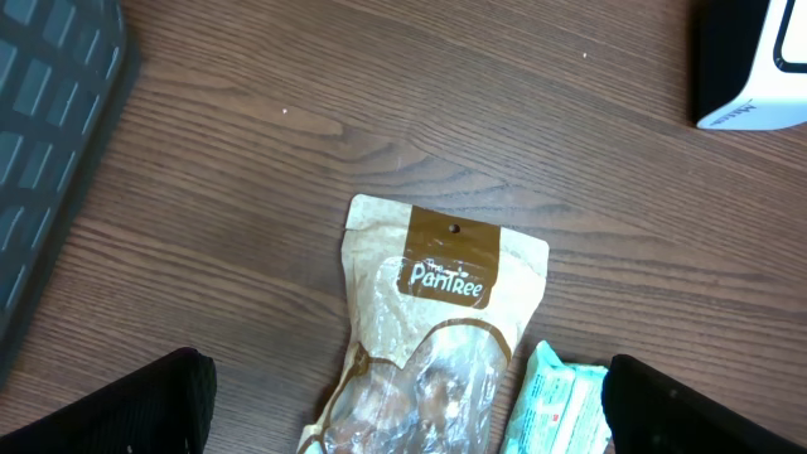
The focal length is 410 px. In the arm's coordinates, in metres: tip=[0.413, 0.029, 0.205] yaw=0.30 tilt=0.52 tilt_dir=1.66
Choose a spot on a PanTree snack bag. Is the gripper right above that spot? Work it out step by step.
PanTree snack bag: at (447, 271)
Where the gripper would land: (370, 291)
Offset right in the picture: about 0.053 m
Offset up in the picture: about 0.013 m
Picture right, in the arm's axes = (cos(yaw), sin(yaw)) = (cos(0.30), sin(0.30)) = (0.955, 0.296)
Picture up, in the arm's axes = (-sin(yaw), cos(yaw)) = (-0.296, 0.955)
Move = offset right * picture right + offset up * picture up = 0.053 * (0.955, 0.296) + 0.013 * (-0.296, 0.955) = (0.047, 0.028) m
New position = tip + move = (0.413, 0.029) + (0.047, 0.028) = (0.460, 0.057) m
Distance to move = sqrt(0.047^2 + 0.028^2) = 0.055 m
Lined up (within 0.02 m)? 0.055 >= 0.02, so no
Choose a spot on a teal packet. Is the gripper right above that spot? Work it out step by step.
Teal packet: at (559, 426)
Where the gripper would land: (370, 291)
Offset right in the picture: about 0.136 m
Offset up in the picture: about -0.096 m
Picture right, in the arm's axes = (cos(yaw), sin(yaw)) = (cos(0.30), sin(0.30)) = (0.955, 0.296)
Picture up, in the arm's axes = (-sin(yaw), cos(yaw)) = (-0.296, 0.955)
Move = offset right * picture right + offset up * picture up = 0.136 * (0.955, 0.296) + (-0.096) * (-0.296, 0.955) = (0.158, -0.051) m
New position = tip + move = (0.413, 0.029) + (0.158, -0.051) = (0.571, -0.022) m
Distance to move = sqrt(0.158^2 + (-0.051)^2) = 0.166 m
Lined up (within 0.02 m)? 0.166 >= 0.02, so no
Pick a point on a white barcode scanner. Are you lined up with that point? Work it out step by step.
White barcode scanner: at (752, 61)
Where the gripper would land: (370, 291)
Offset right in the picture: about 0.253 m
Offset up in the picture: about 0.157 m
Picture right, in the arm's axes = (cos(yaw), sin(yaw)) = (cos(0.30), sin(0.30)) = (0.955, 0.296)
Picture up, in the arm's axes = (-sin(yaw), cos(yaw)) = (-0.296, 0.955)
Move = offset right * picture right + offset up * picture up = 0.253 * (0.955, 0.296) + 0.157 * (-0.296, 0.955) = (0.195, 0.225) m
New position = tip + move = (0.413, 0.029) + (0.195, 0.225) = (0.608, 0.254) m
Distance to move = sqrt(0.195^2 + 0.225^2) = 0.298 m
Lined up (within 0.02 m)? 0.298 >= 0.02, so no
